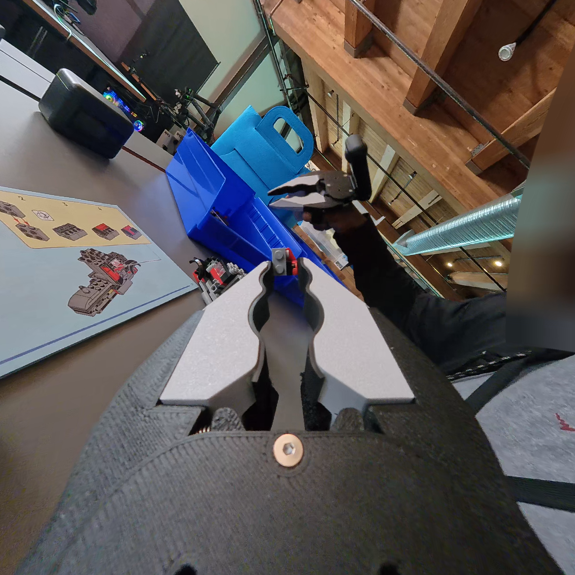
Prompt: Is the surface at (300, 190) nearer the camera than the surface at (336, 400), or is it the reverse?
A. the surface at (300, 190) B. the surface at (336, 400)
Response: B.

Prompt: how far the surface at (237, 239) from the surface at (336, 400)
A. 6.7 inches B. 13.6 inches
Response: B.

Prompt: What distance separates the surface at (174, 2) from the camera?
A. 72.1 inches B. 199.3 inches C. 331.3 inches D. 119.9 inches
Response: D.

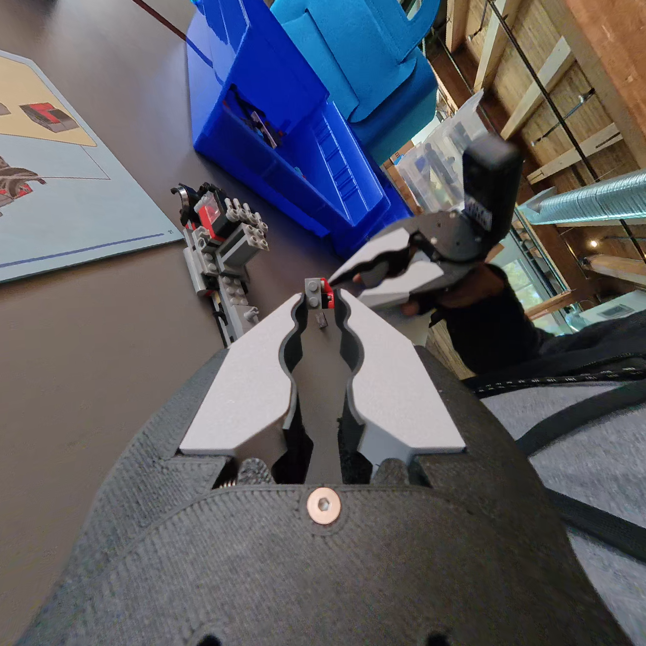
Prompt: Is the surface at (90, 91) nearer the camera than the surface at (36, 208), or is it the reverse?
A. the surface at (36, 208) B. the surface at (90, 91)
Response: A.

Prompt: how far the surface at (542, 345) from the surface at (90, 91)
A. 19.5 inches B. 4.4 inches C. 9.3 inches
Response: A.

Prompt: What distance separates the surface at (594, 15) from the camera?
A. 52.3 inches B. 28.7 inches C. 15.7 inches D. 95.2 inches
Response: D.

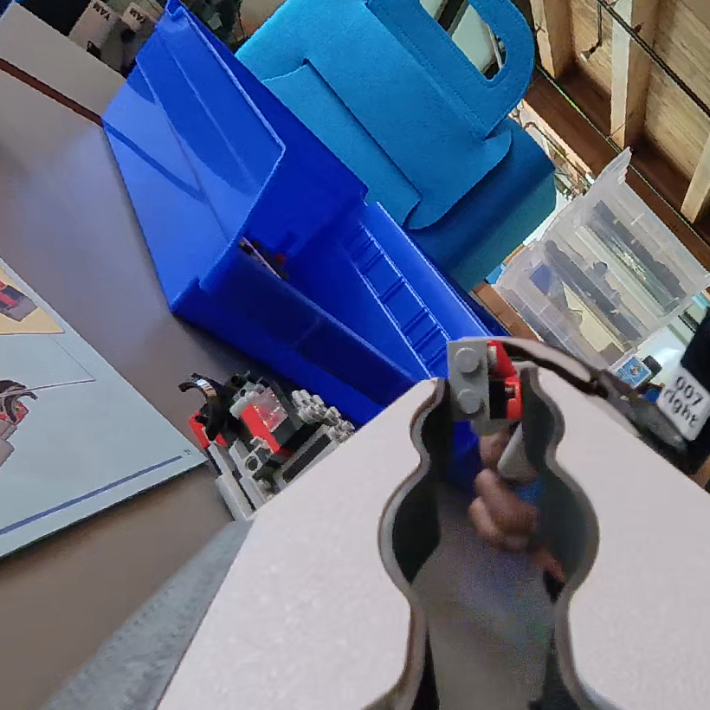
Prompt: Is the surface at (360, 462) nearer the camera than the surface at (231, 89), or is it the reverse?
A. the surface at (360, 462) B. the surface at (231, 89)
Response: A.

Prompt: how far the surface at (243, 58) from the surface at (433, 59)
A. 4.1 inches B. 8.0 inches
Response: B.

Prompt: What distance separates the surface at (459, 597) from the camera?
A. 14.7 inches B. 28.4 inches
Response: A.

